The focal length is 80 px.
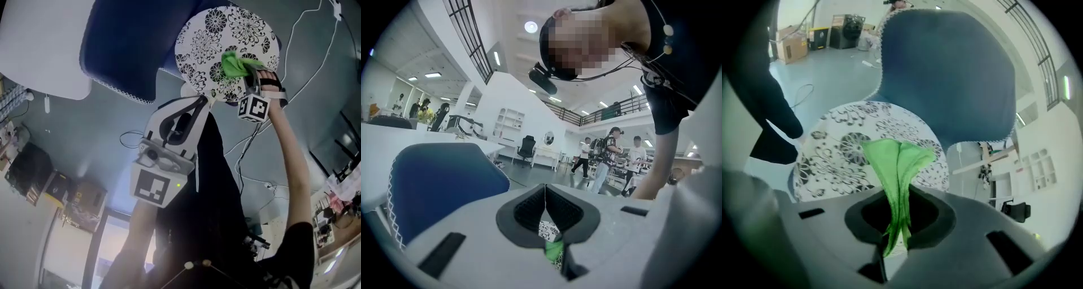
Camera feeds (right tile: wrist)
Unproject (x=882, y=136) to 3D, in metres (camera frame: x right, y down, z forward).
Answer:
(-0.050, -0.016, 0.204)

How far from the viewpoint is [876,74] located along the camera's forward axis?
106.1 cm

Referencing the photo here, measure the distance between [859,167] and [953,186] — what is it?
105.6cm

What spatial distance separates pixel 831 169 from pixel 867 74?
1415 millimetres

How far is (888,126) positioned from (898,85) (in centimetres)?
13.0

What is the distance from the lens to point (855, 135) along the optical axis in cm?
16.9

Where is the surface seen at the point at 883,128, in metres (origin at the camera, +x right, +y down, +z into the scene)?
(-0.049, -0.038, 0.215)

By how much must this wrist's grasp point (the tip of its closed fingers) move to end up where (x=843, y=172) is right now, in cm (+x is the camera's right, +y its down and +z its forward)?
(-10.7, 0.3, 3.2)

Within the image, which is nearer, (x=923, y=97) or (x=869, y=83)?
(x=923, y=97)

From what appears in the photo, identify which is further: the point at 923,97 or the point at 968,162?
the point at 968,162

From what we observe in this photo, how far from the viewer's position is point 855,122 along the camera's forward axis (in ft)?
0.58

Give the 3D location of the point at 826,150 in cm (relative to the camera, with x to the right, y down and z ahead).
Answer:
(-14.6, 1.4, 13.3)

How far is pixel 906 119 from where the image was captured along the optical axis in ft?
0.85

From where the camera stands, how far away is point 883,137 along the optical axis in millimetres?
206

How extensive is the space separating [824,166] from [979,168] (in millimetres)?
2191

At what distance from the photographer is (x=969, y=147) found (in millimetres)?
1392

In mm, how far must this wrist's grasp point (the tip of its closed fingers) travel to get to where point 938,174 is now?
173

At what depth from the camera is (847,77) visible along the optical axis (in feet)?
2.69

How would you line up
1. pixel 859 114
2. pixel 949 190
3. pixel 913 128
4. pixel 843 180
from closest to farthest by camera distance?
1. pixel 843 180
2. pixel 859 114
3. pixel 913 128
4. pixel 949 190

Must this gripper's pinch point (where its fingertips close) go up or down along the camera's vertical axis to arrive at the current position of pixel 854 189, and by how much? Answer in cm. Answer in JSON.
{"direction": "down", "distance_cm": 3.4}

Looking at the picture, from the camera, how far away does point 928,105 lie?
23.7 centimetres

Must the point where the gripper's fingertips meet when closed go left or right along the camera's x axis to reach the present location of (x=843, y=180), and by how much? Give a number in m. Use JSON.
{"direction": "left", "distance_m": 0.103}

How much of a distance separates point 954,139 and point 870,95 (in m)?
0.34

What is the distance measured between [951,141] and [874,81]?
1.23m

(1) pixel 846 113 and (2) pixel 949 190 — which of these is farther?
(2) pixel 949 190

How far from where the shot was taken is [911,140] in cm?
24.5

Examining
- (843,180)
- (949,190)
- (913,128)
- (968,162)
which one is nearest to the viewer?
(843,180)
